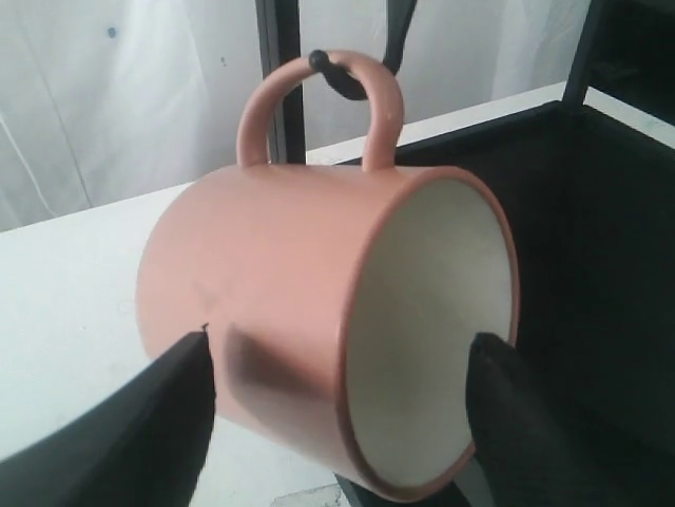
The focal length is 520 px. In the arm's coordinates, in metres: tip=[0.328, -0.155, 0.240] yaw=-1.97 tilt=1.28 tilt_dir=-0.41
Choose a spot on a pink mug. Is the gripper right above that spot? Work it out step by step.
Pink mug: pixel (275, 275)
Where the gripper would land: (343, 368)
Error right in the image ≈ -0.015 m
Error up in the image ≈ 0.013 m
Image right, in the arm's axes = (cos(yaw), sin(yaw)) = (cos(-1.97), sin(-1.97)) = (-0.389, -0.921)
Image up, in the arm's axes = (-sin(yaw), cos(yaw)) = (0.921, -0.389)
Move = error right × image right + error up × image up = -0.015 × (-0.389, -0.921) + 0.013 × (0.921, -0.389) = (0.018, 0.009) m
New position = tip + move = (0.328, -0.155) + (0.018, 0.009) = (0.346, -0.146) m
Distance to move = √(0.018² + 0.009²) = 0.02012 m
Lined up (within 0.02 m)? 0.02012 ≥ 0.02, so no
